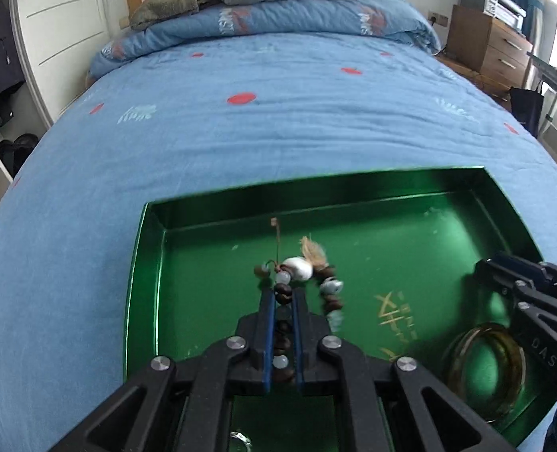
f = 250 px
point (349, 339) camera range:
126 millimetres
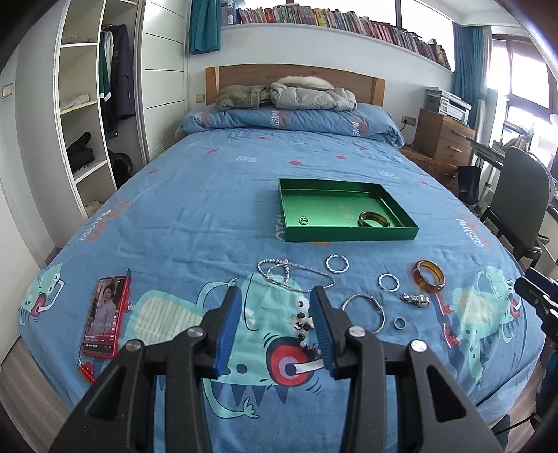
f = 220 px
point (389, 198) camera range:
514 millimetres
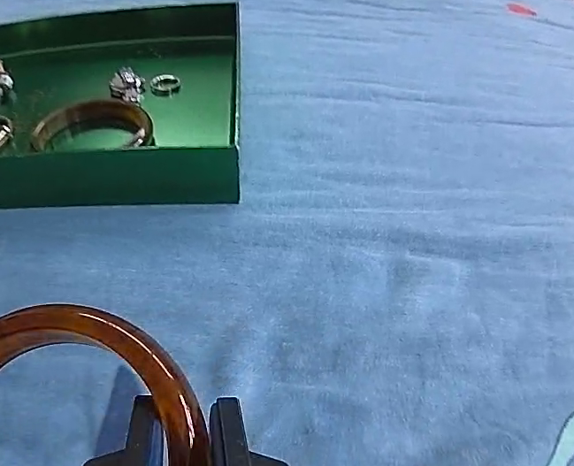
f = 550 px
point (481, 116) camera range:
363 millimetres
